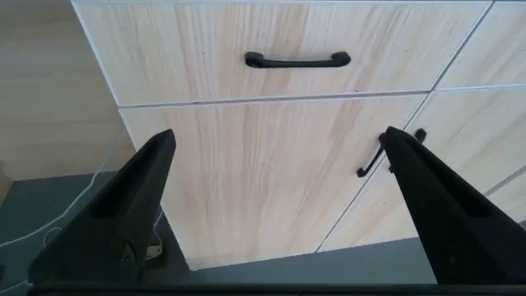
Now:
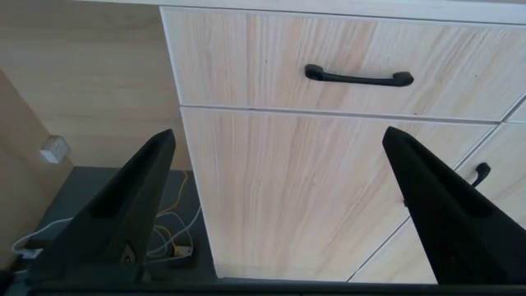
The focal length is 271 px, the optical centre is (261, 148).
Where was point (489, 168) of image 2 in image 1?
[425, 133]
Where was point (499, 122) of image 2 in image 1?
[429, 91]
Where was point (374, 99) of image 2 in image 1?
[317, 80]
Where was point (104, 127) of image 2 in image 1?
[41, 134]
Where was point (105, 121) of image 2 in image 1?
[41, 128]
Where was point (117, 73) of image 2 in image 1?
[45, 73]
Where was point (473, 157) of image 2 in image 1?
[411, 125]
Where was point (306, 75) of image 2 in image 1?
[247, 63]
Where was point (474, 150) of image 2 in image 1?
[411, 118]
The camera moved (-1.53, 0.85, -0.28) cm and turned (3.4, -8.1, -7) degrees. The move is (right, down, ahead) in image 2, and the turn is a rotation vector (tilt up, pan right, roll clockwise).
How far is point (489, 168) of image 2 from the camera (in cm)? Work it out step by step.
Same point in image 1: (425, 133)
Lens distortion: small
With the camera's turn undone = (425, 133) rotated by (-3.4, 8.1, 7) degrees = (482, 173)
Shift in x = 482 - 489 = -7 px, too small to triangulate
Depth ≈ 52.4 cm
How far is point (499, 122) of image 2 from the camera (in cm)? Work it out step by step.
Same point in image 1: (429, 91)
Lens distortion: small
With the camera's turn undone = (429, 91) rotated by (-3.4, 8.1, 7) degrees = (491, 128)
Shift in x = 491 - 499 = -8 px, too small to triangulate
Depth ≈ 43.4 cm
